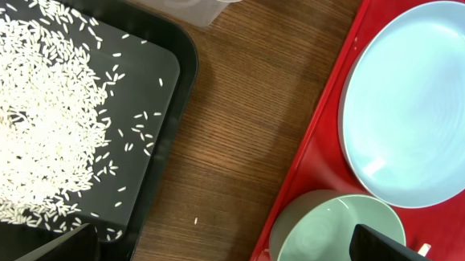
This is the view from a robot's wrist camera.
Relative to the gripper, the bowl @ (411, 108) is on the right.
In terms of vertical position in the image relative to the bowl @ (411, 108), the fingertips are further down.
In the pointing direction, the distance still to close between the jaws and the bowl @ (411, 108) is 17 centimetres.
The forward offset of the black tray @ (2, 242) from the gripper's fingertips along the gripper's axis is 7 centimetres.
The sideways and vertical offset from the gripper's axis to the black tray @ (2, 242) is 16 centimetres to the left and 7 centimetres down.
